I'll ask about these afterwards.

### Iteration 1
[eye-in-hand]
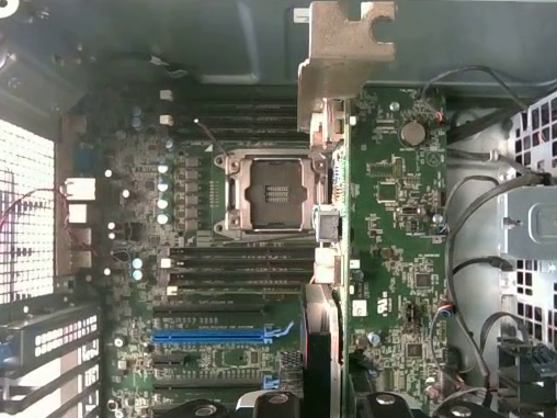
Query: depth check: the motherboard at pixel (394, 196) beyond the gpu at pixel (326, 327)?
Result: yes
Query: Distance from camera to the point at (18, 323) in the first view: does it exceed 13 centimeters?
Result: yes

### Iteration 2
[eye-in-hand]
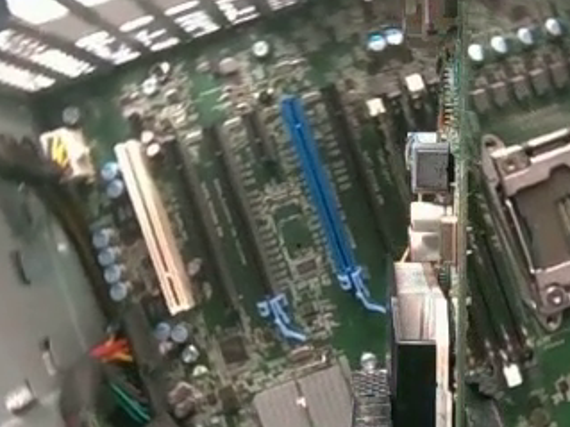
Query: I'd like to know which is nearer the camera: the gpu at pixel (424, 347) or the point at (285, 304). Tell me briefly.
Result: Going with the gpu at pixel (424, 347).
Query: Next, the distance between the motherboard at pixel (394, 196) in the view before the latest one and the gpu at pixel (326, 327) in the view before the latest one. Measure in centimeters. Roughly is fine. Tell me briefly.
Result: roughly 24 centimeters

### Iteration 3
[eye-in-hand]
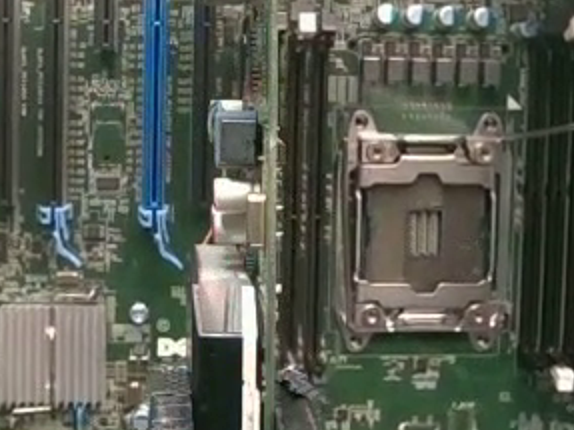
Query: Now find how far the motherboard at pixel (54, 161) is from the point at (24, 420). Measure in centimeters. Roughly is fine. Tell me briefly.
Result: About 11 centimeters.
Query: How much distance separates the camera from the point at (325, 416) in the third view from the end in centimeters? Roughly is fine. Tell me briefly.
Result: Close to 12 centimeters.
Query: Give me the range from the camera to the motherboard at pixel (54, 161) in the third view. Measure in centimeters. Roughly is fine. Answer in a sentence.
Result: I'd estimate 31 centimeters.
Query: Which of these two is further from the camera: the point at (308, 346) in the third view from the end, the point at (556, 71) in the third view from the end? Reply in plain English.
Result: The point at (556, 71) in the third view from the end, I'd say.
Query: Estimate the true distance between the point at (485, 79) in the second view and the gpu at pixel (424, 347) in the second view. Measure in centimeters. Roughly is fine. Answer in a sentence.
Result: They're about 24 centimeters apart.
